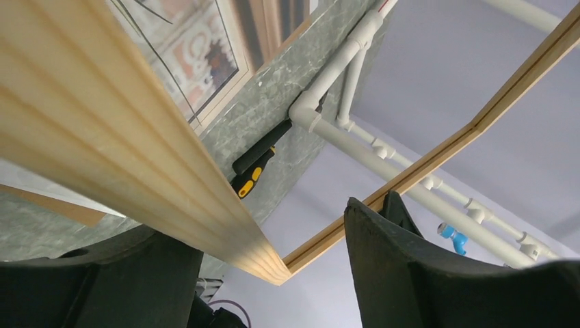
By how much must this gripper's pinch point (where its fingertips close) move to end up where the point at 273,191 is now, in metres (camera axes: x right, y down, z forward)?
(-0.031, 0.046, 0.579)

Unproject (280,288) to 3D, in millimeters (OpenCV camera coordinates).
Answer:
(-24, 355, 850)

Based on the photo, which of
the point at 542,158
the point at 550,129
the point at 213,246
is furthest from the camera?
the point at 542,158

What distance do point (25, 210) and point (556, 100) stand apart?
827 mm

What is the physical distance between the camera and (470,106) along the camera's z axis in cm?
73.5

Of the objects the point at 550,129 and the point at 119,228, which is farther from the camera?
the point at 550,129

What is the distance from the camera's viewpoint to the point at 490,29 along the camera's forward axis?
563 millimetres

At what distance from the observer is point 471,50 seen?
2.044 ft

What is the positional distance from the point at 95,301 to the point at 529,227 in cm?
118.7

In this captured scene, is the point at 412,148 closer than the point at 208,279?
No

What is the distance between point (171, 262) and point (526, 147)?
88.7cm

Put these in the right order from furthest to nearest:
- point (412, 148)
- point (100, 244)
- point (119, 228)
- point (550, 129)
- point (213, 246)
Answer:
point (412, 148) > point (550, 129) > point (119, 228) > point (213, 246) > point (100, 244)

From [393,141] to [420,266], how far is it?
103.5 centimetres

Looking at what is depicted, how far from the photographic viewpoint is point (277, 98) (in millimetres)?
409

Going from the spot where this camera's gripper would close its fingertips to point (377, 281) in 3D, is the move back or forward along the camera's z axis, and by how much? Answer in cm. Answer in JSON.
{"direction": "back", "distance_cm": 5.9}

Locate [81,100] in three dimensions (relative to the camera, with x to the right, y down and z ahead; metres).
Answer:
(-0.029, -0.009, 0.041)

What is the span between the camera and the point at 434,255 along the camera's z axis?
7.7cm

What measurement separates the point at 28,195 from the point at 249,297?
0.760m

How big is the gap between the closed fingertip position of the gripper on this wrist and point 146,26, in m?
0.129

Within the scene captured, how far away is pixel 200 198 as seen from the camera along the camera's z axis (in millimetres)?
76

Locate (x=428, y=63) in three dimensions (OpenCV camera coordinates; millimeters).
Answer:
(342, -252, 720)

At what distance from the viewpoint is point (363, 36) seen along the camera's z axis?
0.486m

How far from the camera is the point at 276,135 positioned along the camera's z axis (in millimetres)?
461

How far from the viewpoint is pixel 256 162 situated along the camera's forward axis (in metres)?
0.454

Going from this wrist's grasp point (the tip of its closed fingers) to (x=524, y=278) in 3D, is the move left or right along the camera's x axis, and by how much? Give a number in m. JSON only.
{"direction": "right", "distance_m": 0.038}

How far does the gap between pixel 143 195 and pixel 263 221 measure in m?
0.804

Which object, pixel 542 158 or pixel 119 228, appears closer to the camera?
pixel 119 228
